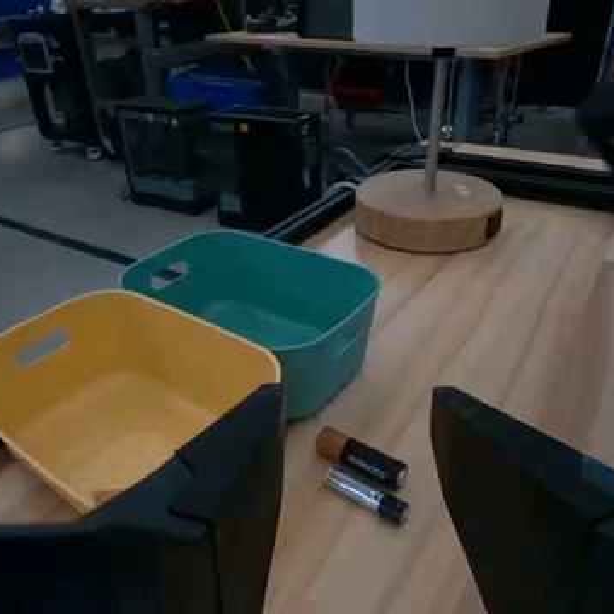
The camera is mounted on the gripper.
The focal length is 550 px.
compared to the Duracell battery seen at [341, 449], the yellow plastic tray seen at [106, 381] is more to the left in this shot.
the on-screen vertical direction for getting the Duracell battery to the teal tray seen at [285, 295] is up
The correct sideways move for the gripper to line up with the teal tray seen at [285, 295] is to the left.
